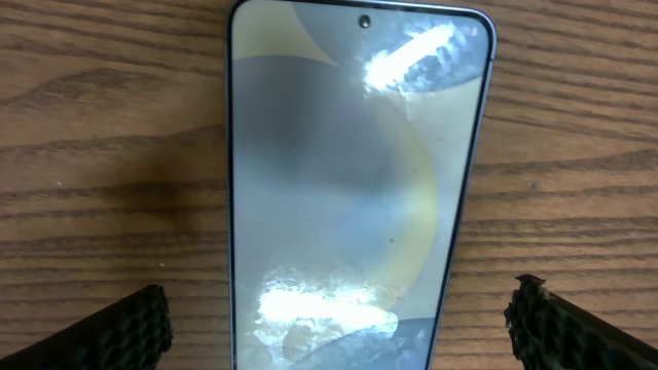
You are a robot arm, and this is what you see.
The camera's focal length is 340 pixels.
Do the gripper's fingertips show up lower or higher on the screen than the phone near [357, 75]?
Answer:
lower
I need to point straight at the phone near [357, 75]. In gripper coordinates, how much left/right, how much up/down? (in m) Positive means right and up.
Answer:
(0.009, 0.059)
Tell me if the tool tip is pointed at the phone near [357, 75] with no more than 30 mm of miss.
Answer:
no
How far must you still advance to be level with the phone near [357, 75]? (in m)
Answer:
0.029
